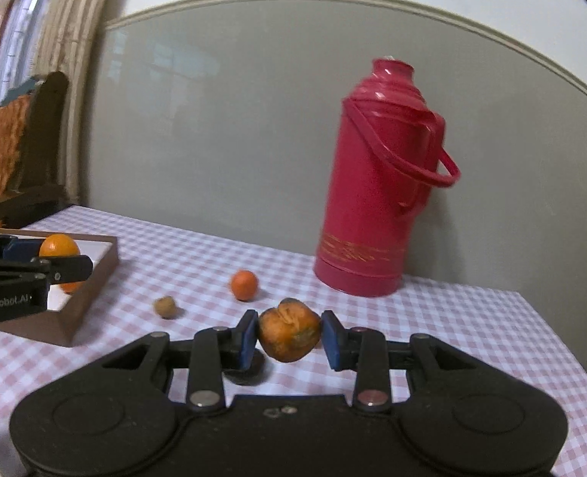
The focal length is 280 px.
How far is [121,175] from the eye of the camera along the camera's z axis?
24.54 inches

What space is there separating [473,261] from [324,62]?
1.634ft

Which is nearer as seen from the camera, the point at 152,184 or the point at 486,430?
the point at 486,430

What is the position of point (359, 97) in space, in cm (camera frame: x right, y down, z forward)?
(9.3, -19.8, 35.8)

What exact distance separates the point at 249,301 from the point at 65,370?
0.24m

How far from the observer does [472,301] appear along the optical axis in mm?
433

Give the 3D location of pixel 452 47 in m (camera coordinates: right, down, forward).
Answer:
(0.311, -0.379, 0.401)

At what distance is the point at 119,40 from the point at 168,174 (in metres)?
0.44

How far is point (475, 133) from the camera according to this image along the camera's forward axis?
442 millimetres

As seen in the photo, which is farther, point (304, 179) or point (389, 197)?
point (304, 179)

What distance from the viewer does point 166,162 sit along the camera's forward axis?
588 mm

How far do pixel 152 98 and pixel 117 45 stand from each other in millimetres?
242

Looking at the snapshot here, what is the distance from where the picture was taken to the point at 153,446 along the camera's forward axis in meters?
0.04

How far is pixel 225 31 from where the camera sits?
18.85 inches

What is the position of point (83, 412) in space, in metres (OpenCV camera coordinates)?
(-0.045, 0.036, 0.039)

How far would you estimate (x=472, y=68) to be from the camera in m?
0.40

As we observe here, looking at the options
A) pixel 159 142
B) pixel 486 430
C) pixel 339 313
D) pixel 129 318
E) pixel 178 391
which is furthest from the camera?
pixel 159 142

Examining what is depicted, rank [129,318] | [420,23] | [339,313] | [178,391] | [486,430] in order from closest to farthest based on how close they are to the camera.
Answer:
[486,430] → [178,391] → [129,318] → [339,313] → [420,23]

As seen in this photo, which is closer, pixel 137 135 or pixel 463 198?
pixel 463 198

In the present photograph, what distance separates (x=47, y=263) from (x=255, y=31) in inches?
22.23

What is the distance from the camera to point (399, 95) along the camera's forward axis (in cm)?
33.7

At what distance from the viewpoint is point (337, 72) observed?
1.535ft

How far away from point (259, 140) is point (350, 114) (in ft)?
0.75
